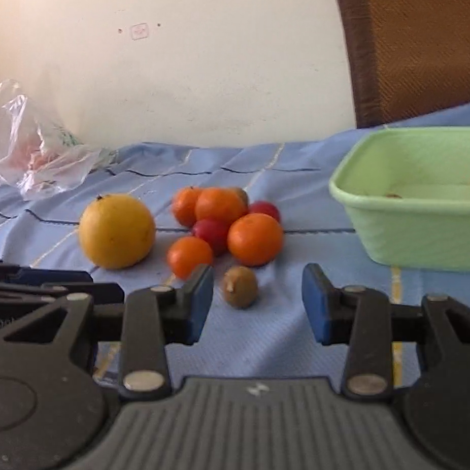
Input: Hey, how wide's the small orange fruit near (257, 236)? No need to be exact. Write numbers in words.
Output: Four centimetres
Input: Can you estimate how wide the brown fruit near (239, 284) actually is? No need to be exact. Write numbers in words.
Output: Two centimetres
Input: Which would the camera see as farther away: the small orange fruit near (257, 236) or the pale green tray?
Output: The small orange fruit
Input: How far off is the brown fruit near (239, 284) from whoever took this picture? No need to be exact. Write numbers in words.
Output: Twenty-one centimetres
